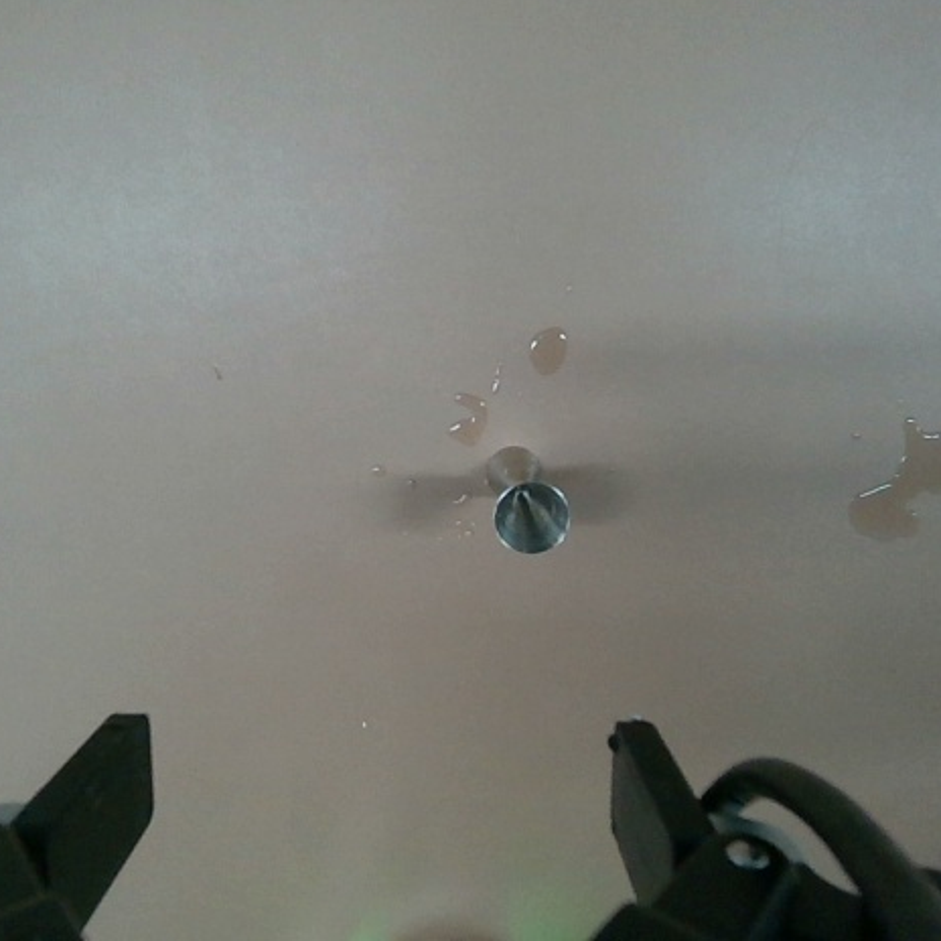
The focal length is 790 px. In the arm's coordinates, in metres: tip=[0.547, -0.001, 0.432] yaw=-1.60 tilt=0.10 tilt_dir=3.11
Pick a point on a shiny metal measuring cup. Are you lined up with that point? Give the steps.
Shiny metal measuring cup: pixel (528, 514)
Where the gripper would land: (418, 435)
Error right in the picture ≈ 0.071 m
Error up in the picture ≈ -0.036 m
Picture right, in the arm's axes = (cos(yaw), sin(yaw)) = (cos(-1.60), sin(-1.60)) = (-0.029, -1.000)
Picture up, in the arm's axes = (-sin(yaw), cos(yaw)) = (1.000, -0.029)
Move = error right · picture right + error up · picture up = 0.071 · (-0.029, -1.000) + (-0.036) · (1.000, -0.029) = (-0.038, -0.070) m
Target = tip + move = (0.547, -0.001) + (-0.038, -0.070) = (0.509, -0.071) m
Distance to move = √((-0.038)² + (-0.070)²) = 0.080 m
Lined up (within 0.02 m)? 0.080 ≥ 0.02, so no
